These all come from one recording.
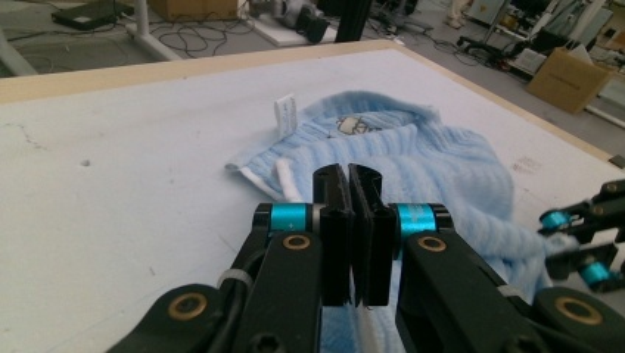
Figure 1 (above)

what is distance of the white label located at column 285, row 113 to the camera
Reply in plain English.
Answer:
10.5 inches or so.
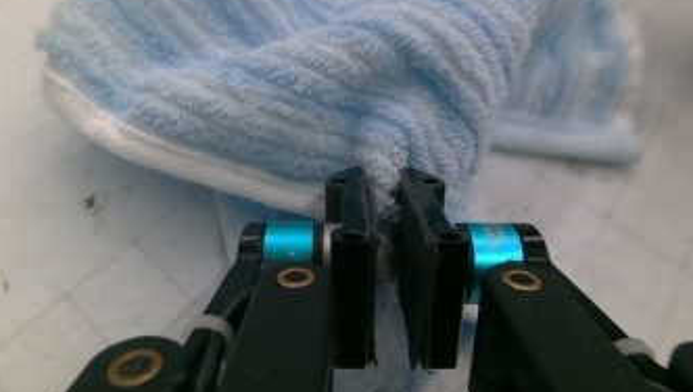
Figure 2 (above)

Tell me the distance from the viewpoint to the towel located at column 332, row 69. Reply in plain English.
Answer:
It's roughly 3.8 inches from the lens.
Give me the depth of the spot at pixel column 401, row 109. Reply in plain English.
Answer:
The spot at pixel column 401, row 109 sits about 4.0 inches away.
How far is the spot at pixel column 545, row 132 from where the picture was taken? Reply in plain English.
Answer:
Approximately 6.0 inches.
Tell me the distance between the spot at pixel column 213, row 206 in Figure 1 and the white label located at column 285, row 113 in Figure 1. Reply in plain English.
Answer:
They're about 3.9 inches apart.
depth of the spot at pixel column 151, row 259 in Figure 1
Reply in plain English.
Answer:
That's 7.0 inches.
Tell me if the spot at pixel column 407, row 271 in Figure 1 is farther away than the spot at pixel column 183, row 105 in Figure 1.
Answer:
Nope.
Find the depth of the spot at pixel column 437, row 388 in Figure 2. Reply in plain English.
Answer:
Close to 3.5 inches.
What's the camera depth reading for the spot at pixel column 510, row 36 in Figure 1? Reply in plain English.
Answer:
That's 128.8 inches.
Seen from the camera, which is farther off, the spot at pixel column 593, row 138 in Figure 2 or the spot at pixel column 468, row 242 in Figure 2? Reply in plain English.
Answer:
The farther one is the spot at pixel column 593, row 138 in Figure 2.
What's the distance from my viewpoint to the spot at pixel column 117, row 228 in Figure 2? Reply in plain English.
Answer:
It's 4.7 inches away.
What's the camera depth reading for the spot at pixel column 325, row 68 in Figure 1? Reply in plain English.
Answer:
I'd say 17.2 inches.
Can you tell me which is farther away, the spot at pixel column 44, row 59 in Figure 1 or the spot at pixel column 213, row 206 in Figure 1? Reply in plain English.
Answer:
I think the spot at pixel column 44, row 59 in Figure 1.
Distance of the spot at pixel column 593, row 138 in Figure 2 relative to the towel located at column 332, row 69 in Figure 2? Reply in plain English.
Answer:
It comes to 4.1 inches.
